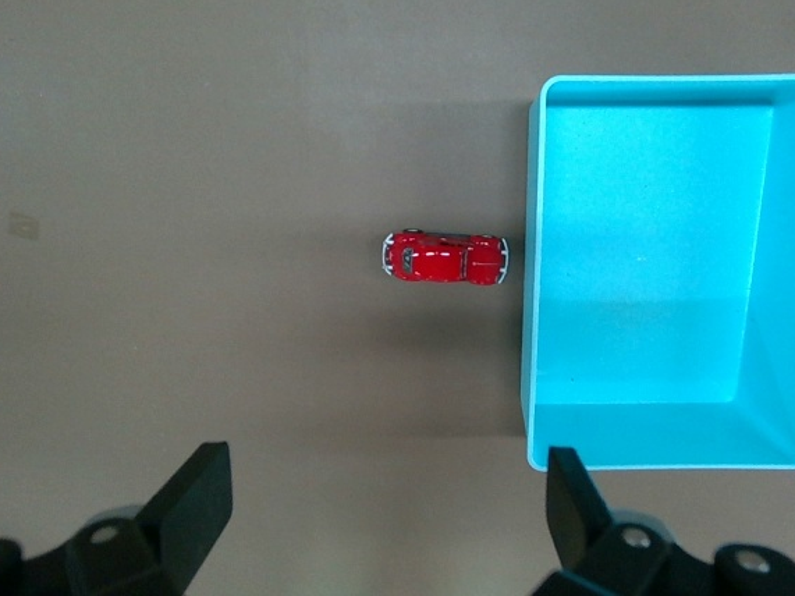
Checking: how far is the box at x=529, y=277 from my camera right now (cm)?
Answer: 47.1
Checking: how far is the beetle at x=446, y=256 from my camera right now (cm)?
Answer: 47.3
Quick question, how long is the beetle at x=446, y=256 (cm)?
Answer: 11.4
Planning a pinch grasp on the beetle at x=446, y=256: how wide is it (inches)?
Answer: 1.8
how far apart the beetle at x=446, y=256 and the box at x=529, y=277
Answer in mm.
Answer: 75
